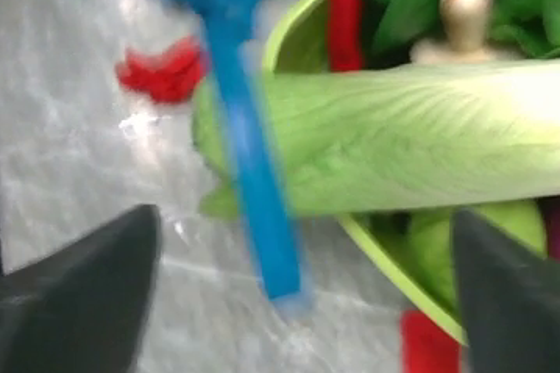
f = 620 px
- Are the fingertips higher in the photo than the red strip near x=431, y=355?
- Yes.
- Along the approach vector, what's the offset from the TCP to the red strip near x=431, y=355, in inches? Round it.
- Estimated 3in.
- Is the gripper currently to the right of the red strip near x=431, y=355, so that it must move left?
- no
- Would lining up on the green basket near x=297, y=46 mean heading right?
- no
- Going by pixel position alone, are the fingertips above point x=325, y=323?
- Yes.
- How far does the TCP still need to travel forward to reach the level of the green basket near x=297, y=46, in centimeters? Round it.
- That'd be 23cm.
